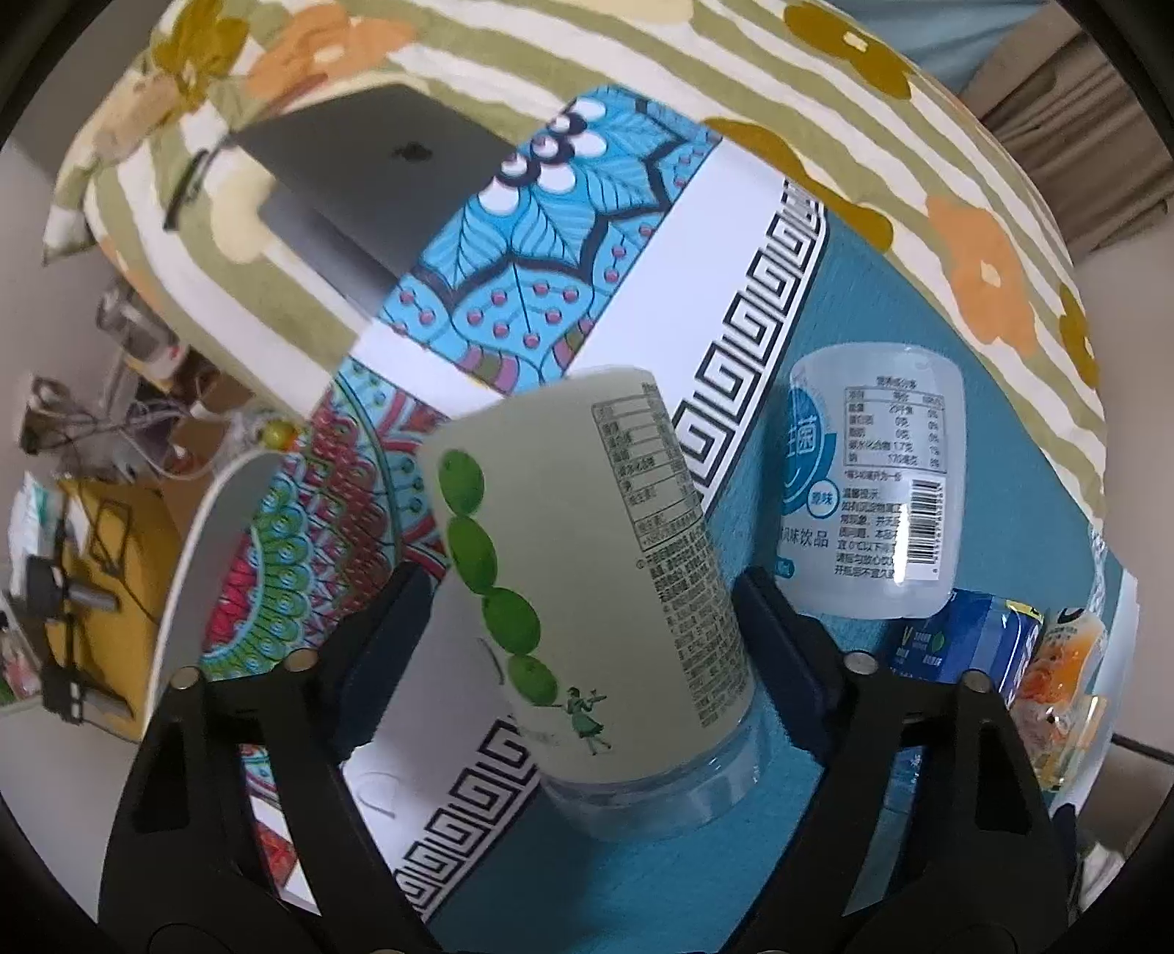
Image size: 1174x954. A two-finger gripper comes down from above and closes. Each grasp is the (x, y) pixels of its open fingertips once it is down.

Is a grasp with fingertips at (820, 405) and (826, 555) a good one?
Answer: No

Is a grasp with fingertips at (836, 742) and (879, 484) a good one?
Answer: No

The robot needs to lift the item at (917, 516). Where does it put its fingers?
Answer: [[813, 629], [827, 338]]

